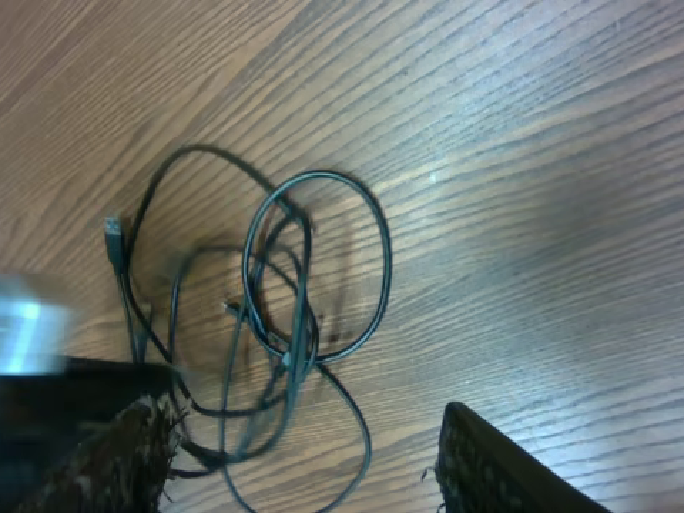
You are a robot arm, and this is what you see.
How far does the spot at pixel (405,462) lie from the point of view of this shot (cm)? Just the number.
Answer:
34.1
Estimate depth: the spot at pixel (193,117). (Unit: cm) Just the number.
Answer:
33.1
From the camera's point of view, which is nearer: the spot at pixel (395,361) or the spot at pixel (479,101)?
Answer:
spot at pixel (479,101)
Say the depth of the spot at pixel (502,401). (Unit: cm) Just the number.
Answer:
30.5
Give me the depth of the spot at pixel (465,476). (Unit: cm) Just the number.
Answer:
8.2
